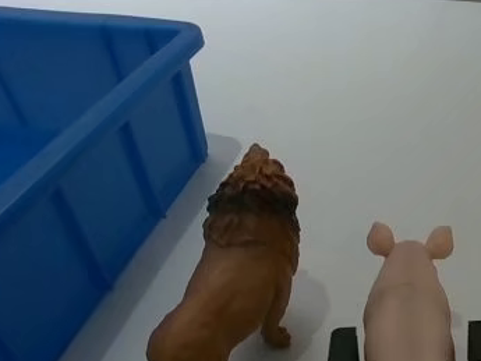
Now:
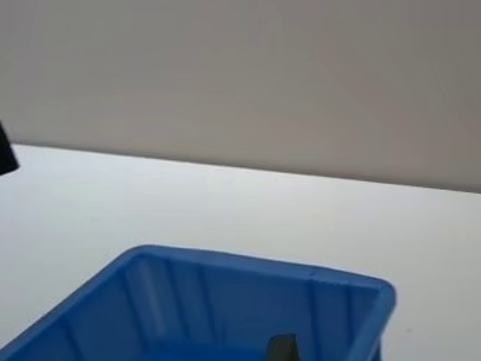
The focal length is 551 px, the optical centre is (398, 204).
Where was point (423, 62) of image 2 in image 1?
out of view
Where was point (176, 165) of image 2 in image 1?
out of view
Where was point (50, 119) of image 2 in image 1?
out of view
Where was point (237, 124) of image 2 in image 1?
out of view
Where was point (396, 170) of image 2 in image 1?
out of view
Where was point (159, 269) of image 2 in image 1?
out of view
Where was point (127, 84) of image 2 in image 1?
out of view
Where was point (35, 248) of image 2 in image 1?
out of view
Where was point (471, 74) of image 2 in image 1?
out of view
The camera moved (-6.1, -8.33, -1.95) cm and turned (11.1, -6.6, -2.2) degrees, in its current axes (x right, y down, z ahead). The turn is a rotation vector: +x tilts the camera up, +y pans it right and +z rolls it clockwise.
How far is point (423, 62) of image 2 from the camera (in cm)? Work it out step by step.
Match in image 1: out of view, so can't triangulate
Estimated depth ≈ 52.2 cm
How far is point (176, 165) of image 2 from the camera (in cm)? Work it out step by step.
Match in image 1: out of view, so can't triangulate
Estimated depth ≈ 63.1 cm
